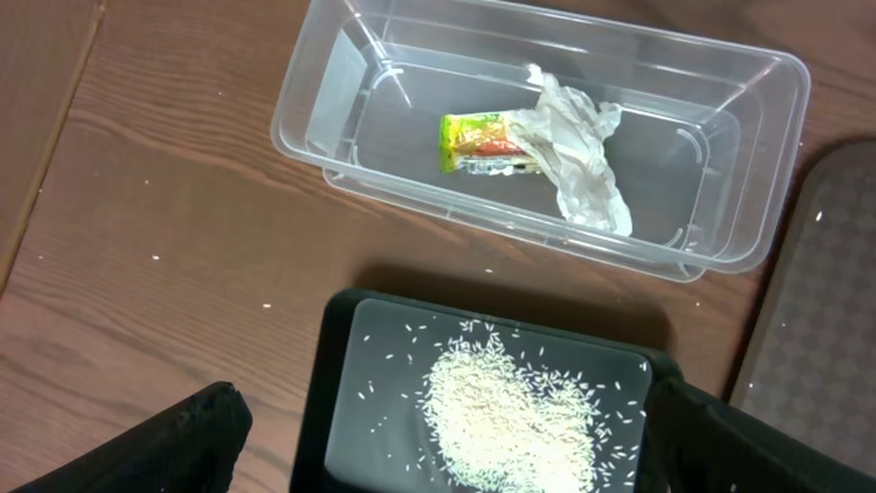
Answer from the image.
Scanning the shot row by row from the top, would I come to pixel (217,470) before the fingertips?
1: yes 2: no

2

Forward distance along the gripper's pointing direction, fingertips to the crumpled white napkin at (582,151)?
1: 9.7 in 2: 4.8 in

1

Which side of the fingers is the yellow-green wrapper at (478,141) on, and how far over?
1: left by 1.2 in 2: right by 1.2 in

2

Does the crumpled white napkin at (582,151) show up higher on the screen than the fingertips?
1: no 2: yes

2

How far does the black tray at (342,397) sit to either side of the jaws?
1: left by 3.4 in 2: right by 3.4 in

1

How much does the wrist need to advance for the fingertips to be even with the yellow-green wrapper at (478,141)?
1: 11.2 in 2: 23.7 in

1

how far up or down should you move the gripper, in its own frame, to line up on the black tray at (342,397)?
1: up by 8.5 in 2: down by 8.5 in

2

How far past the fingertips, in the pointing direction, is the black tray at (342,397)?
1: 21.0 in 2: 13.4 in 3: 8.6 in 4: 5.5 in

3

